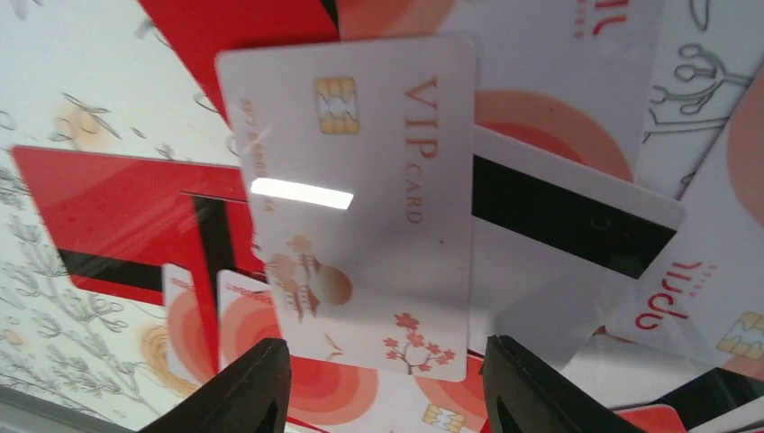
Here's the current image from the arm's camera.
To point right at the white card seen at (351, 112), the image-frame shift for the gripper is up.
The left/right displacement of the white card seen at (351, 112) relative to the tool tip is 0.9 centimeters left.
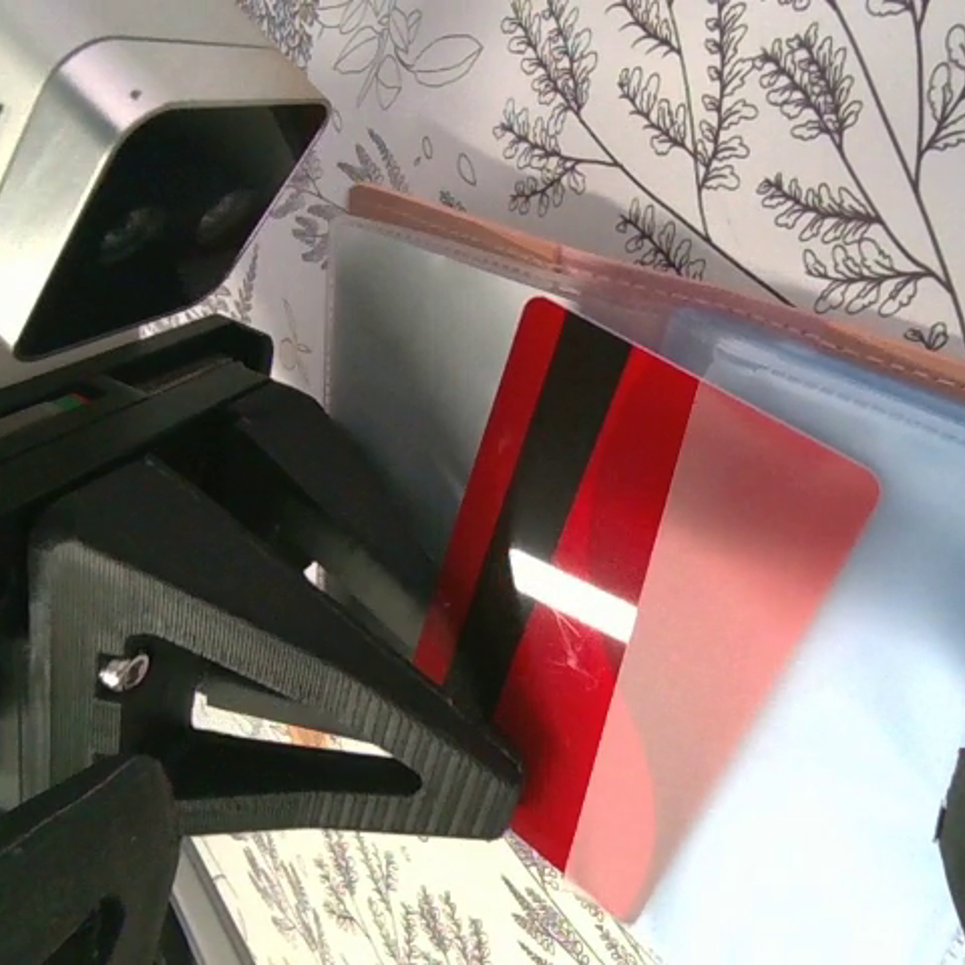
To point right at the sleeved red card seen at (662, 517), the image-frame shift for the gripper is up.
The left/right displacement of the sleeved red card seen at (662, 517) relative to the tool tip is 1.3 centimeters right.
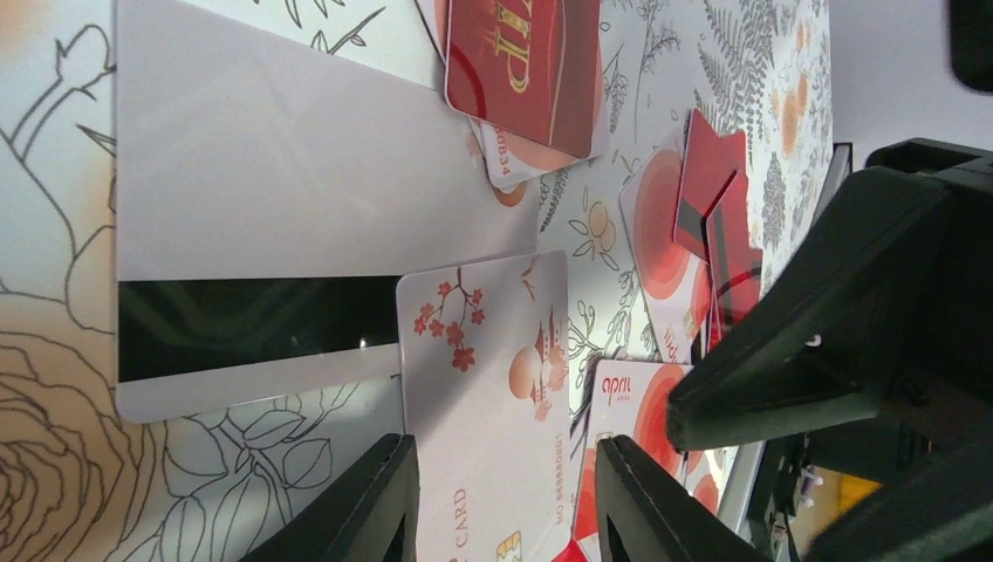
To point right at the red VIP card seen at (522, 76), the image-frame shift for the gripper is up.
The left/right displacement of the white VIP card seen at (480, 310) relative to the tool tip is 0.6 centimeters left.
